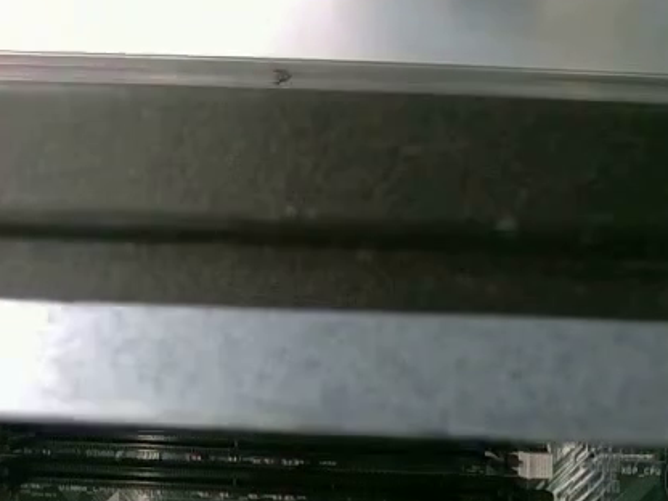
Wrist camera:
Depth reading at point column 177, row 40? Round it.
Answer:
Looks like 22 centimetres.
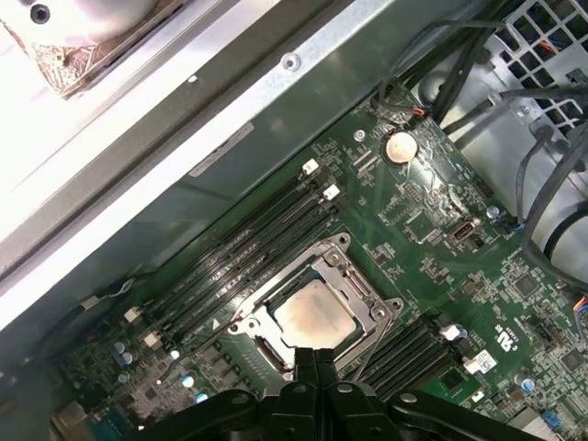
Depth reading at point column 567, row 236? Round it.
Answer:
Looks like 25 centimetres.
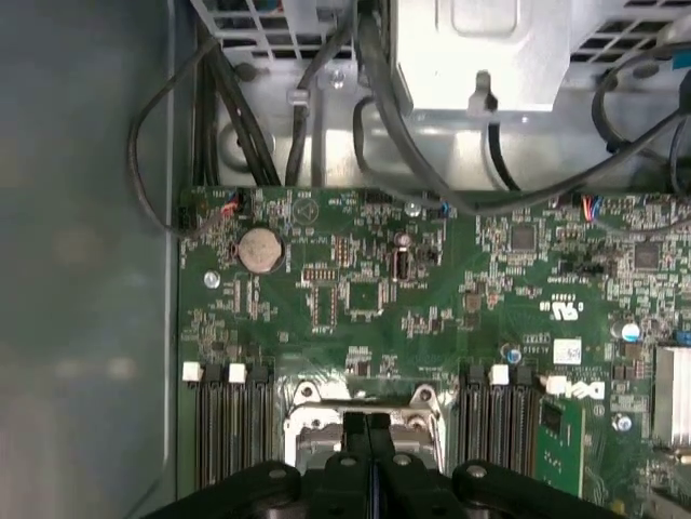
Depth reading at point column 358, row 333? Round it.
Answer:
Looks like 20 centimetres.
